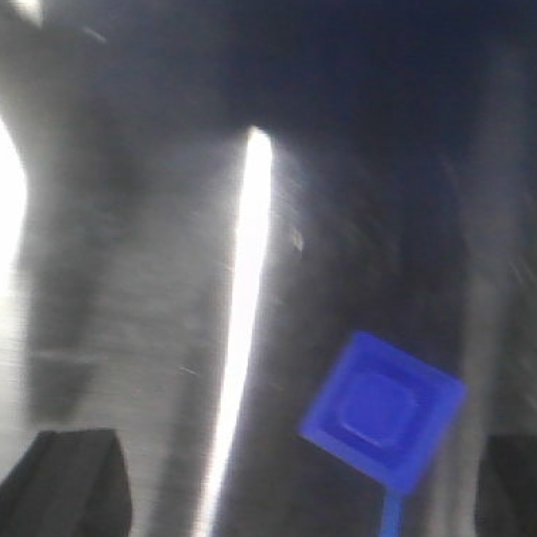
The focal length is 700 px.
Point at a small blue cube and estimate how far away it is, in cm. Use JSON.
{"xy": [383, 410], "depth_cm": 25.1}
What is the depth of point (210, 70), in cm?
38.3
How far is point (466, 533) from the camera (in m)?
0.293
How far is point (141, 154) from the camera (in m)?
0.376
